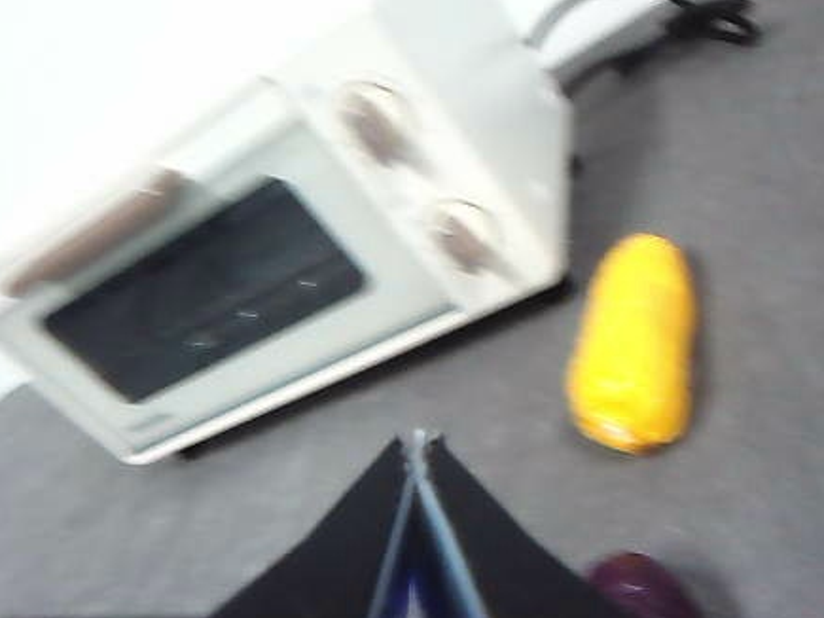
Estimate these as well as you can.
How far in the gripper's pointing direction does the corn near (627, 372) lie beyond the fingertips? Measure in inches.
8.1 in

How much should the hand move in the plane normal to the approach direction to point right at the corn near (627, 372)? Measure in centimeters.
right by 8.6 cm and down by 8.8 cm

